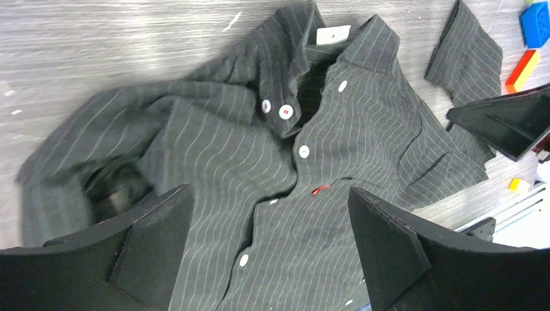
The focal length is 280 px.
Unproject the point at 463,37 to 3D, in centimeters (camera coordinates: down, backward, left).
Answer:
(-17.2, -40.0, -27.2)

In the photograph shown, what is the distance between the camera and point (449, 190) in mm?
460

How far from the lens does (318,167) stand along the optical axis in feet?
0.959

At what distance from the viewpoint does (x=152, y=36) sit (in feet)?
0.782

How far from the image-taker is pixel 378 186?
1.253ft

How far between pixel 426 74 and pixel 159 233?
416 millimetres

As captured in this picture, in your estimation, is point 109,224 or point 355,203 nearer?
point 109,224

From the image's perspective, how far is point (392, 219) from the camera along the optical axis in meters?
0.094

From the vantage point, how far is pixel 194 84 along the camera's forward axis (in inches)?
9.58

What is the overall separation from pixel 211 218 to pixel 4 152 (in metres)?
0.168

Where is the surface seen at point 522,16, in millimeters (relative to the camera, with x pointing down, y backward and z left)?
(-228, -453, -404)

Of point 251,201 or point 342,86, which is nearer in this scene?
point 342,86

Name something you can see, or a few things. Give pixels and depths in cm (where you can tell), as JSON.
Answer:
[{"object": "collar", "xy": [382, 42], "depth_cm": 28.3}, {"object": "red tag", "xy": [319, 189]}]

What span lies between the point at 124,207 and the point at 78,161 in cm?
6.8

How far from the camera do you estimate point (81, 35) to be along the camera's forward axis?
0.217 metres

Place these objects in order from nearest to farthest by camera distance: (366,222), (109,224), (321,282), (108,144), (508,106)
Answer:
(109,224), (366,222), (108,144), (508,106), (321,282)

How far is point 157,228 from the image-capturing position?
0.103m

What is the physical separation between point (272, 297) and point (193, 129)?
0.271 metres
